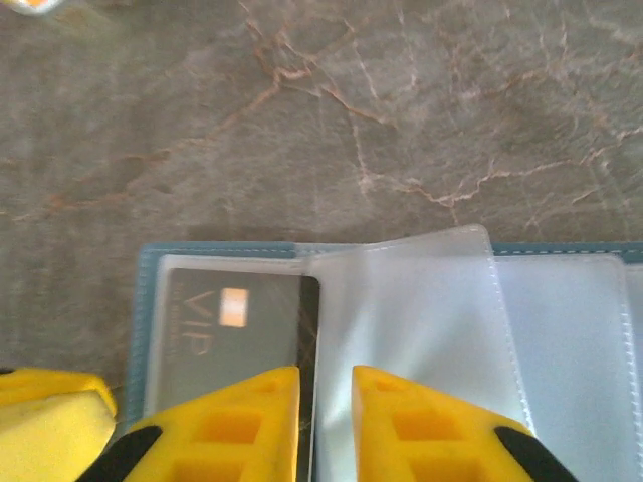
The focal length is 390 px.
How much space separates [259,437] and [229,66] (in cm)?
13.5

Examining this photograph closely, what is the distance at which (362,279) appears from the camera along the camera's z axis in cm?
10.6

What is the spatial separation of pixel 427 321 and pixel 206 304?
6.9cm

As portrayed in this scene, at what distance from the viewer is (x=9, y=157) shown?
199 millimetres

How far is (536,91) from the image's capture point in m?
0.108

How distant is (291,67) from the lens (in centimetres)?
14.0

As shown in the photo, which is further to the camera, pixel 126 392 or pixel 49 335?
pixel 49 335

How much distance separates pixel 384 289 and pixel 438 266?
1.6cm

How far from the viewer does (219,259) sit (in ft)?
0.412

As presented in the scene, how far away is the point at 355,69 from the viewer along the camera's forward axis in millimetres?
130

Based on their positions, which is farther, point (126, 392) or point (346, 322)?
point (126, 392)

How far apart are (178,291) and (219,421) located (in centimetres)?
6.8

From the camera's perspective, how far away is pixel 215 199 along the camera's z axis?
145 mm

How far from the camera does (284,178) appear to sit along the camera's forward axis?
0.135 meters

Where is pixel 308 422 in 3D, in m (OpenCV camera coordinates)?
(-0.004, 0.050, 0.105)

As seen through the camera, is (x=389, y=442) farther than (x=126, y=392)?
No

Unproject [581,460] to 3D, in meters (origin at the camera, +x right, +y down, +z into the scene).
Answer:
(0.056, 0.049, 0.086)
